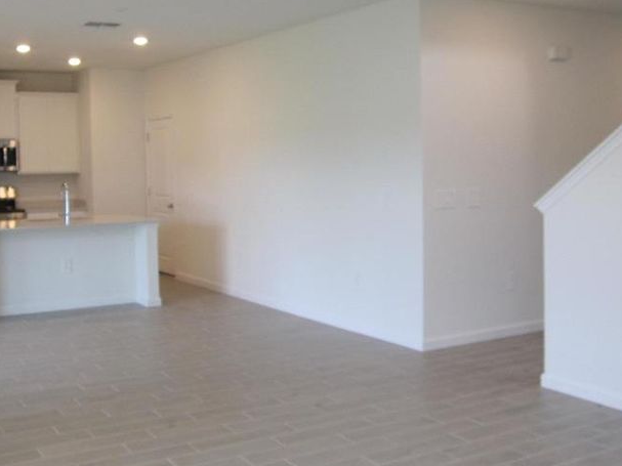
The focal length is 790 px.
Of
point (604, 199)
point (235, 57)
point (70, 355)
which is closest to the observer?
point (604, 199)

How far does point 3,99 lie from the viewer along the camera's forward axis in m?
10.1

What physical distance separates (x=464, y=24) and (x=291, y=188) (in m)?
2.28

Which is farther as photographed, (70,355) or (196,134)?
(196,134)

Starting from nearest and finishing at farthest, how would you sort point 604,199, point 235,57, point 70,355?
point 604,199, point 70,355, point 235,57

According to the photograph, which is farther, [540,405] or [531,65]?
[531,65]

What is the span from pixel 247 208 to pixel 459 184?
276cm

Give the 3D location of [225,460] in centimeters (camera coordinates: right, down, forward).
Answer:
(-42, 110, 386)

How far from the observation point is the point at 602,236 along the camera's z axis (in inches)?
188

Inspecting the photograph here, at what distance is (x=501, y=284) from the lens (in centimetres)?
649

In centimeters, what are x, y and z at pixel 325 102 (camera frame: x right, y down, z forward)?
(12, -115, 693)

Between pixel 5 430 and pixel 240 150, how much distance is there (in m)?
4.55

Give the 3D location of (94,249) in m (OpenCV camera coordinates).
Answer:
(-2.19, 0.17, 7.88)

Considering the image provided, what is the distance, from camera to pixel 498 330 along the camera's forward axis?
21.3ft

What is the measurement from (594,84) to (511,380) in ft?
9.86

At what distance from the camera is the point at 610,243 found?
4.74 meters

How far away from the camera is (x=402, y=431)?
429 cm

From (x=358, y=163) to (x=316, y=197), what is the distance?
0.70 meters

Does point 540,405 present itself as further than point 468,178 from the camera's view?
No

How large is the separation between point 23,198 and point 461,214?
679 centimetres

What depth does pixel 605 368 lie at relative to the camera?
4789 mm

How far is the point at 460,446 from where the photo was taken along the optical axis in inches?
160

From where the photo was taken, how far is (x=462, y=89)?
6.11 m
